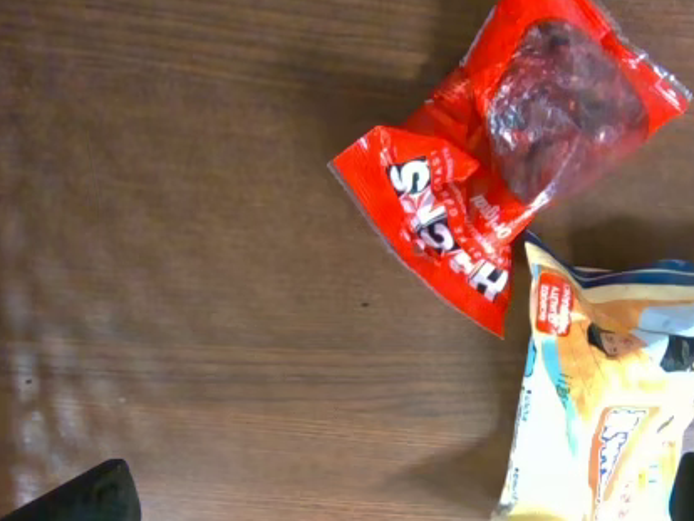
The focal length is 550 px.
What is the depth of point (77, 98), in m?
0.272
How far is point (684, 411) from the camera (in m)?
0.254
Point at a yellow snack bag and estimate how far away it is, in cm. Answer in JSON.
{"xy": [639, 329], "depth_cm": 24.6}
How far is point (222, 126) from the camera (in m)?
0.276
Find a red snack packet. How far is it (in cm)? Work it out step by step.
Location: (559, 98)
Edge pixels: (404, 260), (617, 34)
Size in the image = √((617 − 404)² + (260 − 34)²) = 311 px
True size ≈ 13.9 cm
Distance = focal length × true size / size in the image = 550 × 13.9 / 311 = 24.6 cm
